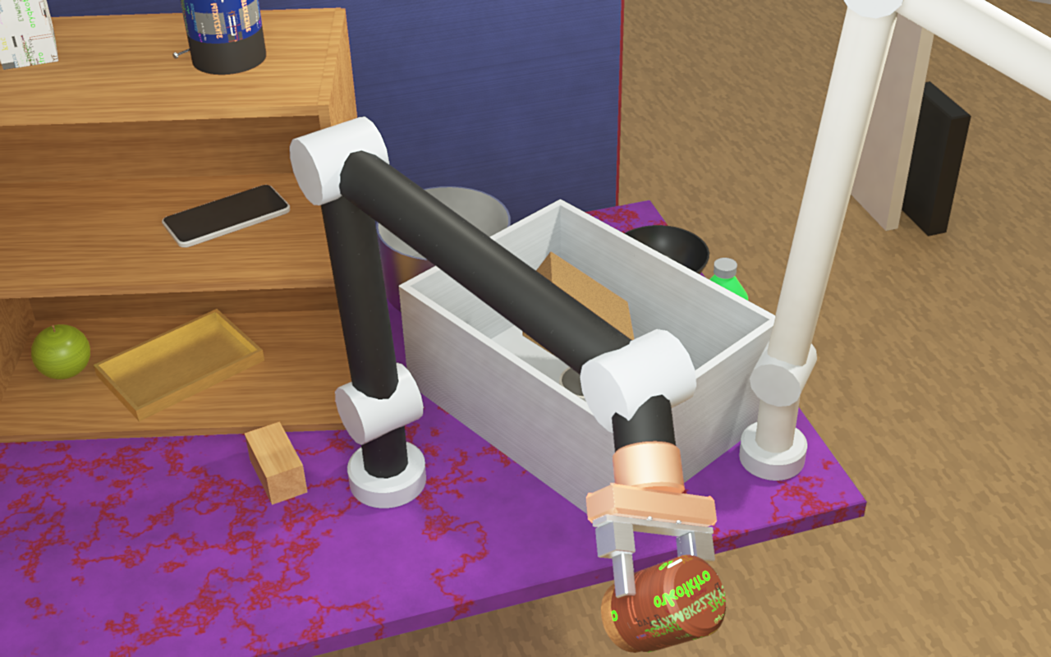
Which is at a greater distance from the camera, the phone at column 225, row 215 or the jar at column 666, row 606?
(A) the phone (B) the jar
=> (A)
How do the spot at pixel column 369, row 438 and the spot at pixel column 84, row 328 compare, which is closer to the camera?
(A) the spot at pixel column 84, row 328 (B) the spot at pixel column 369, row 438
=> (B)
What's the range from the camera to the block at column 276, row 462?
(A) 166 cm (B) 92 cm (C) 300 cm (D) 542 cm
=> (A)
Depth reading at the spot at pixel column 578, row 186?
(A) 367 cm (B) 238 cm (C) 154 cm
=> (B)
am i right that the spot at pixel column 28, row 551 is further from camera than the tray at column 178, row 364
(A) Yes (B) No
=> (B)
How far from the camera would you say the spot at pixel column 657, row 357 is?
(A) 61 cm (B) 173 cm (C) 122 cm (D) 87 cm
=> (C)
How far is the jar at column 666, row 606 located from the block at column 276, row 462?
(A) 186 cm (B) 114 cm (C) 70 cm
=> (C)
